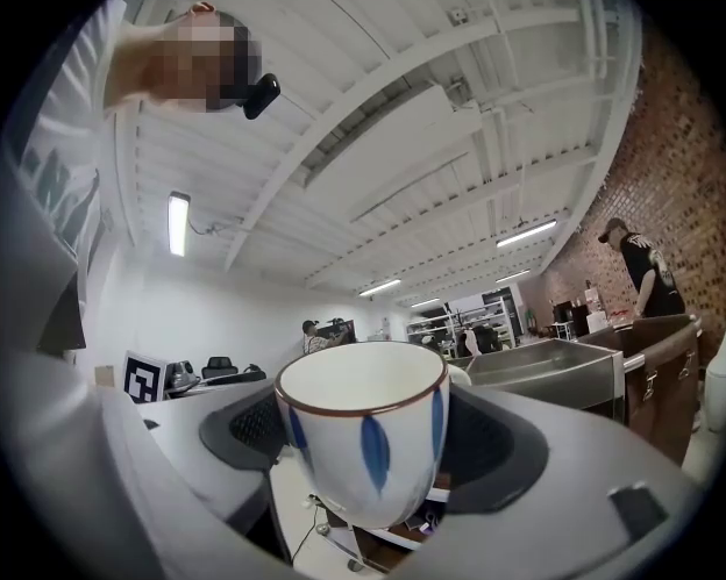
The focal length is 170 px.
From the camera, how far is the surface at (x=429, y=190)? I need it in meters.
2.038 meters.

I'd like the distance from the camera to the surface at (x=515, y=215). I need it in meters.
2.543 meters.

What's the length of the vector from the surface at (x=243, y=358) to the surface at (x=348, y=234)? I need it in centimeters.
289.6 centimeters.

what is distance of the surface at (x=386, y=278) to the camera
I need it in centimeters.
482.9 centimeters.

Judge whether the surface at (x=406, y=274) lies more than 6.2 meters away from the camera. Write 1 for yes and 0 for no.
0

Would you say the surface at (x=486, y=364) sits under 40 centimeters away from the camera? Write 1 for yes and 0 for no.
0

